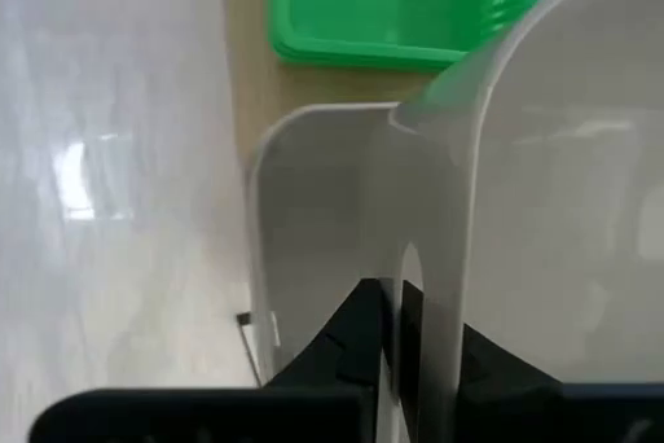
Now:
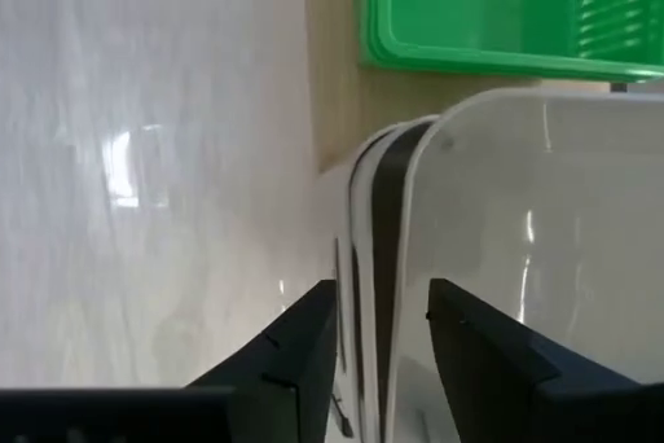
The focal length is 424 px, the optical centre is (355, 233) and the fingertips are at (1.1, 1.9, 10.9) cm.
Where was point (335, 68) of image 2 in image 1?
[258, 66]
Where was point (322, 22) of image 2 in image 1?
[245, 22]
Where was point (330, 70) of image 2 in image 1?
[253, 69]
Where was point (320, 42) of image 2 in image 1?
[243, 41]
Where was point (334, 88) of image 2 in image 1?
[257, 87]
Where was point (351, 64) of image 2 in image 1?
[270, 61]
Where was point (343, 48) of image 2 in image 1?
[263, 46]
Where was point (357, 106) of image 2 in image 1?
[277, 104]
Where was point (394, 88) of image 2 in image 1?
[314, 86]
